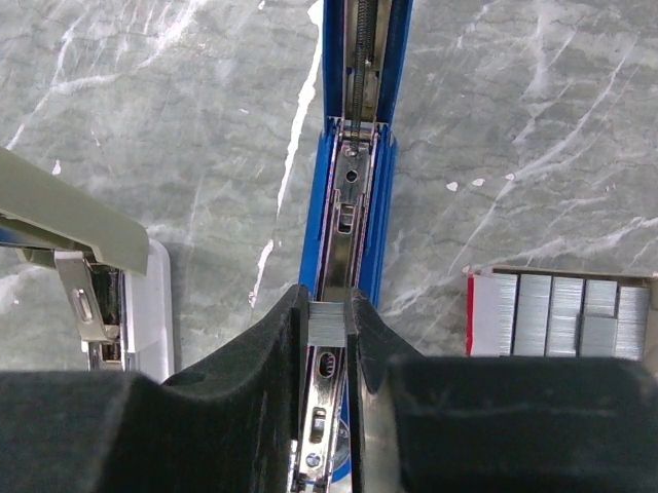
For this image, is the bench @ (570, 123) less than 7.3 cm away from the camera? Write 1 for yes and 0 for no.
0

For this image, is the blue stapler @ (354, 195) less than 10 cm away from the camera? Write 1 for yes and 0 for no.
0

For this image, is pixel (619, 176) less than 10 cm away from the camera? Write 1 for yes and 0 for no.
0

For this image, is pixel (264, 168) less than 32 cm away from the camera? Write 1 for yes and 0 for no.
1

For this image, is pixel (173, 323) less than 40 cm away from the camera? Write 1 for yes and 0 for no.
1

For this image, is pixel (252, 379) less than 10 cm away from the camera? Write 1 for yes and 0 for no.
1

